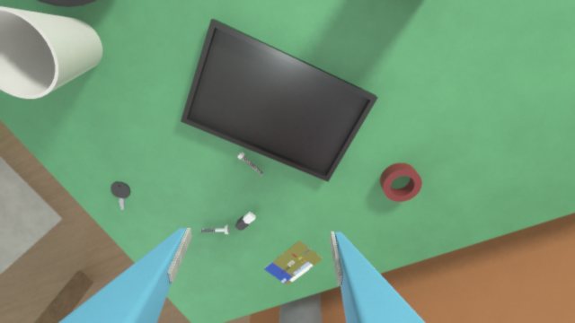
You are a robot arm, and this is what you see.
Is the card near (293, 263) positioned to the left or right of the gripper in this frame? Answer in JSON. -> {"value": "right"}
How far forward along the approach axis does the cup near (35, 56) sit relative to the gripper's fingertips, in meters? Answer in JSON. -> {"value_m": 0.229}
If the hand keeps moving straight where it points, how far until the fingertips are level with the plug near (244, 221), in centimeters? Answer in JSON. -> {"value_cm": 24.3}
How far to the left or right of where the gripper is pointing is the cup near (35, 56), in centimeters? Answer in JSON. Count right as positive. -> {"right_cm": -26.3}
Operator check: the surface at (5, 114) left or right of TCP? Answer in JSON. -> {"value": "left"}
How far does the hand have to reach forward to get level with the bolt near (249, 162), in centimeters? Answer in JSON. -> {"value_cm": 24.9}
